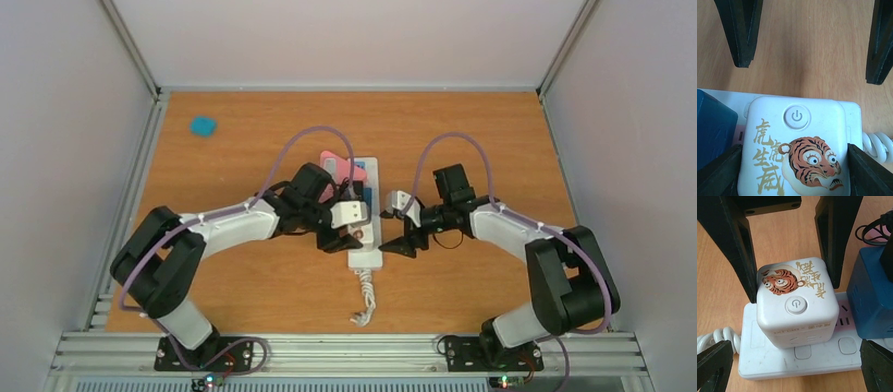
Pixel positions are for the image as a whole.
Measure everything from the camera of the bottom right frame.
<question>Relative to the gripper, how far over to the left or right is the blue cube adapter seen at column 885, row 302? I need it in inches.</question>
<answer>Something like 2.3 in right.</answer>
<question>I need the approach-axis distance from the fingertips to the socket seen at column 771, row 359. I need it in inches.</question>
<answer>About 1.3 in, forward only.</answer>
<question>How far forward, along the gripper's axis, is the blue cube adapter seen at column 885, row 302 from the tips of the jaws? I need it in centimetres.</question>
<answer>Looks like 2.1 cm.</answer>
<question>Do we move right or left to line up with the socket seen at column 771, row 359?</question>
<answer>Left, judging by the image.</answer>
